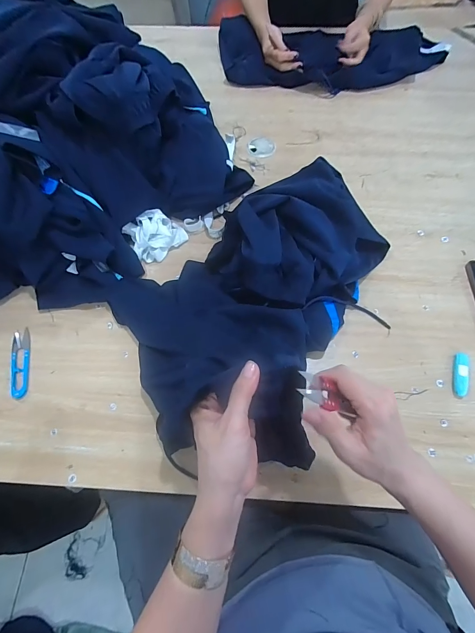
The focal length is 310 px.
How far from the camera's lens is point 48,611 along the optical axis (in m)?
0.963

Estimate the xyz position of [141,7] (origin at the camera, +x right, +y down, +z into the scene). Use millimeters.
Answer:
(-471, -1527, 1546)

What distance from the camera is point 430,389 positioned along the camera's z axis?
48.6 centimetres

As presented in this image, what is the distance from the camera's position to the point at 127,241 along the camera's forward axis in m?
0.597

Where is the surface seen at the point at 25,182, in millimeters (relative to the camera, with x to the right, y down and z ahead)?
(-322, -204, 478)

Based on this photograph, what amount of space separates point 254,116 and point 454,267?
0.550 meters

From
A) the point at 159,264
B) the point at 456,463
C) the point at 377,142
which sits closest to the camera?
the point at 456,463

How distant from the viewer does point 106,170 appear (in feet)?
1.746

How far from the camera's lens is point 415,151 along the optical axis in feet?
2.225

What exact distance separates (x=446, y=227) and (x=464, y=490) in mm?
454

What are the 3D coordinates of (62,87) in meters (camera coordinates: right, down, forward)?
(-0.267, -0.350, 0.478)

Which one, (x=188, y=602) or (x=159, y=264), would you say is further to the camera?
(x=159, y=264)

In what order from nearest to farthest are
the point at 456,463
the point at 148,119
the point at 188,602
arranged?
the point at 188,602
the point at 456,463
the point at 148,119

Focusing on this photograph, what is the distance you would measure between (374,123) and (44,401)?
869 millimetres

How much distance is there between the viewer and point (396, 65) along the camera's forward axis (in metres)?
0.752

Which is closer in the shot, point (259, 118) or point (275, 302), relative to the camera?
point (275, 302)

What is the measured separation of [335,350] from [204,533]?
341 millimetres

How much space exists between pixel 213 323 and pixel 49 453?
0.307 meters

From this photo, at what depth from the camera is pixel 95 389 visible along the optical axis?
504 mm

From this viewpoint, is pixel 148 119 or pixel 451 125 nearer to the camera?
pixel 148 119

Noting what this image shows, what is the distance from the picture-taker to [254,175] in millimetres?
673

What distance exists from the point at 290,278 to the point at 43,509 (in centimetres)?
76.7

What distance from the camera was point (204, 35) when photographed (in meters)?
0.854
